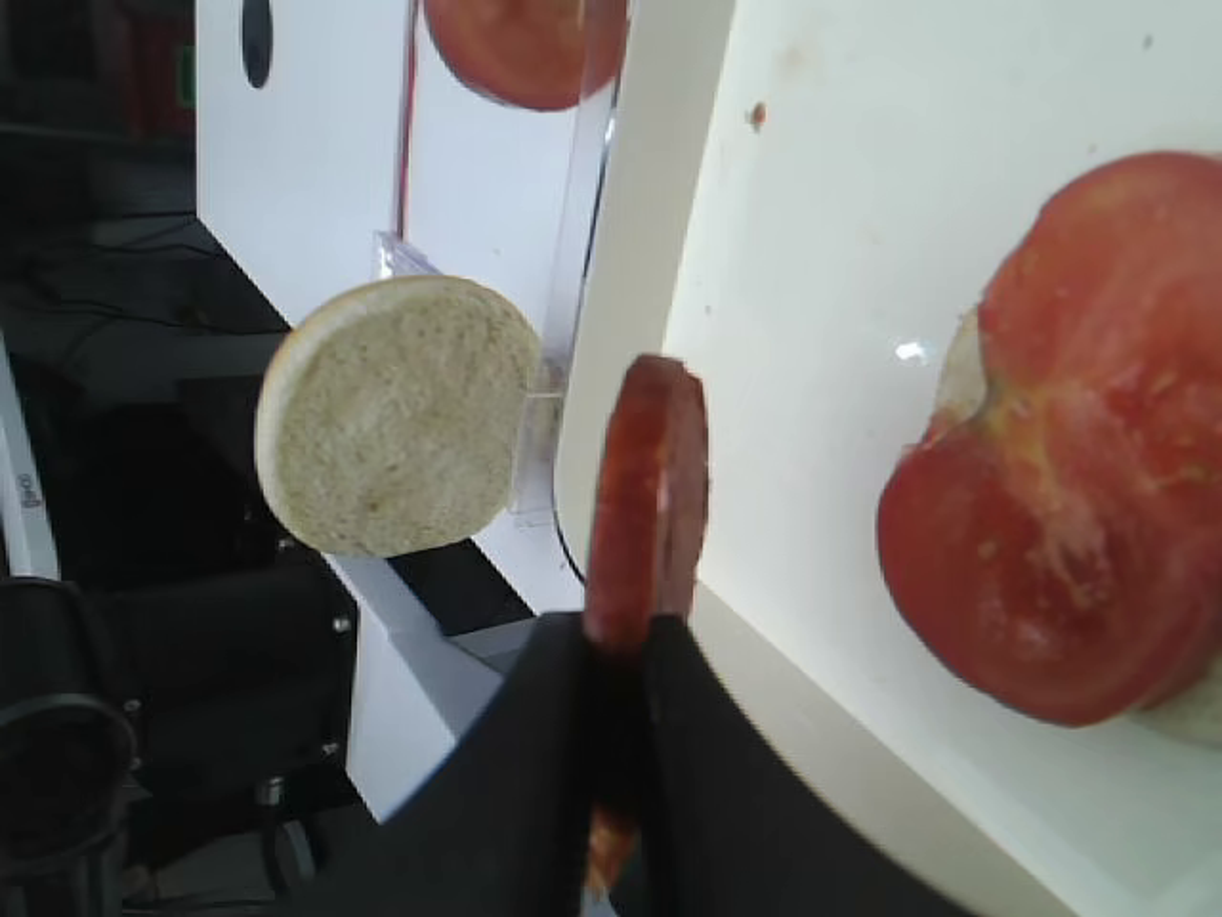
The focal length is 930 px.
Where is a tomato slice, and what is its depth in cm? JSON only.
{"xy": [1070, 537], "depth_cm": 14.5}
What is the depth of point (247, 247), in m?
0.585
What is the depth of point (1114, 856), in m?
0.169
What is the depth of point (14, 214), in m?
2.344
